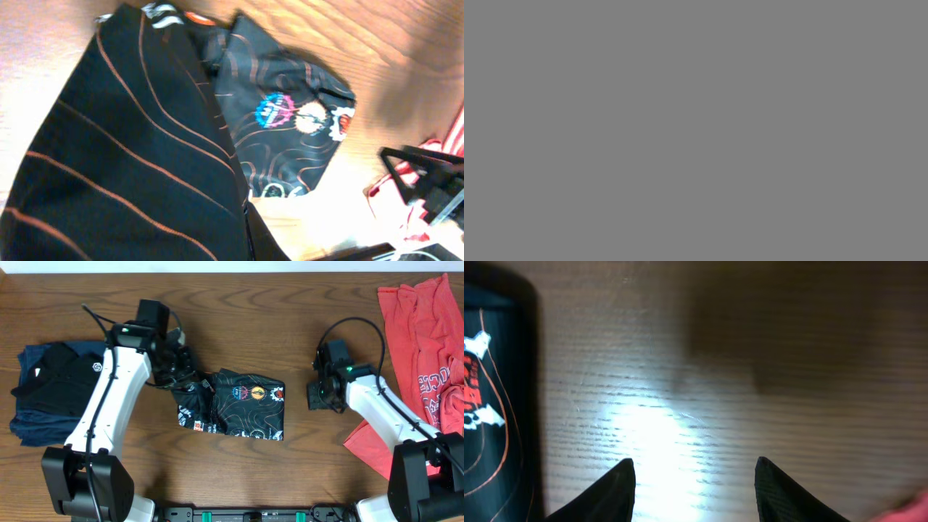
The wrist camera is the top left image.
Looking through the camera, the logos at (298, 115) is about 26 cm away.
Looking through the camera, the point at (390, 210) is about 50 cm away.
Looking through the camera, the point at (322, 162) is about 31 cm away.
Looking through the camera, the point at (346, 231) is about 47 cm away.
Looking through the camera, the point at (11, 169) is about 19 cm away.
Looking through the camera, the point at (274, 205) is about 35 cm away.
